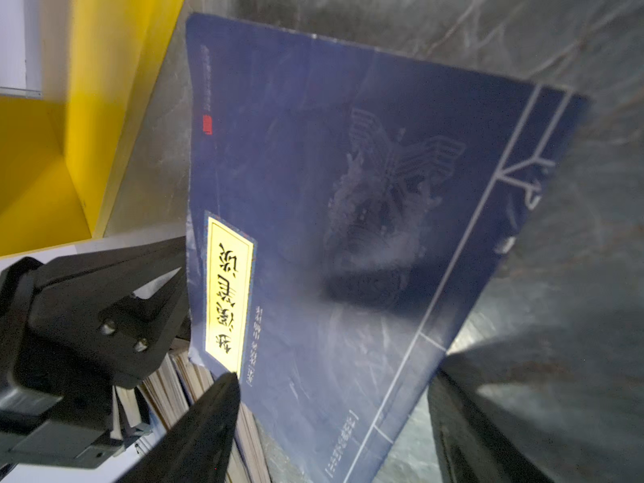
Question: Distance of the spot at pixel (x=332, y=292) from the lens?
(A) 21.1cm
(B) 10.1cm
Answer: (B) 10.1cm

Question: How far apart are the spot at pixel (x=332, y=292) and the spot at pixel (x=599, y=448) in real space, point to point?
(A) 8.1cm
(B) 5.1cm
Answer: (A) 8.1cm

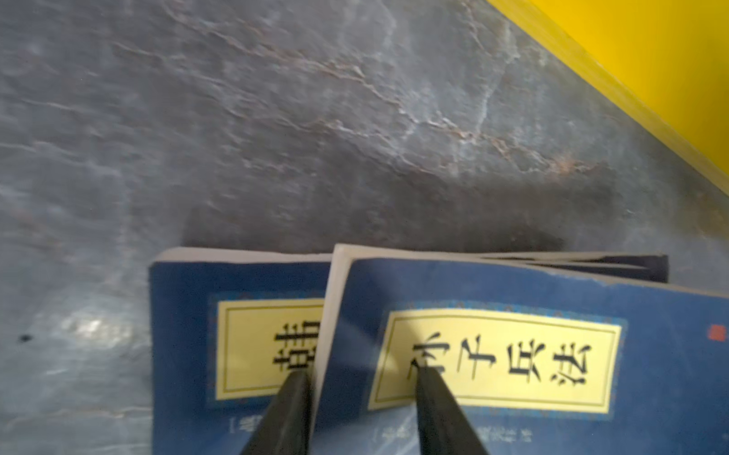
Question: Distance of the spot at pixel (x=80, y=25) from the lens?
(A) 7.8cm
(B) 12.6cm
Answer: (A) 7.8cm

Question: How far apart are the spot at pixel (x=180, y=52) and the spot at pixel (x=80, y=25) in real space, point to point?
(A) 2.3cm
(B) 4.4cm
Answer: (A) 2.3cm

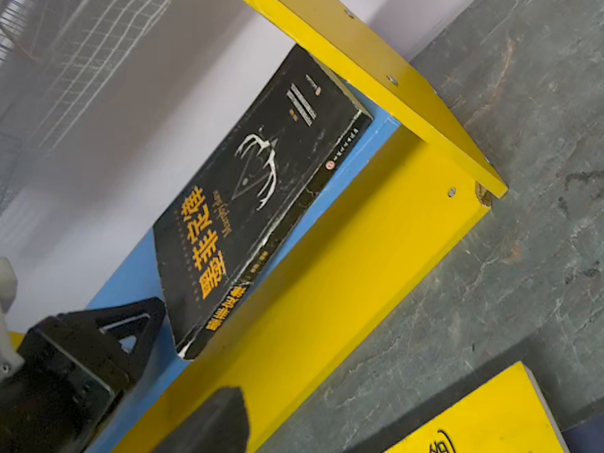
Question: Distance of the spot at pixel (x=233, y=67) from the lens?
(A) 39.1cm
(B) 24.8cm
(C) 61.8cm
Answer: (C) 61.8cm

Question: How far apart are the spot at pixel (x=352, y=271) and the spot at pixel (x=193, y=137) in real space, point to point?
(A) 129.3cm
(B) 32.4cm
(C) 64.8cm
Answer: (B) 32.4cm

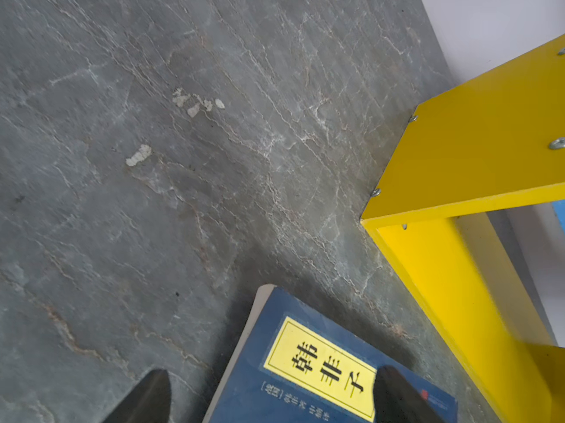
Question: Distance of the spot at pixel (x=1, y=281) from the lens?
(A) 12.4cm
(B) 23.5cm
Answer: (A) 12.4cm

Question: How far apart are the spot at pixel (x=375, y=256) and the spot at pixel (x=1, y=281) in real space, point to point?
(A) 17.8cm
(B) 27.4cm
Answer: (B) 27.4cm

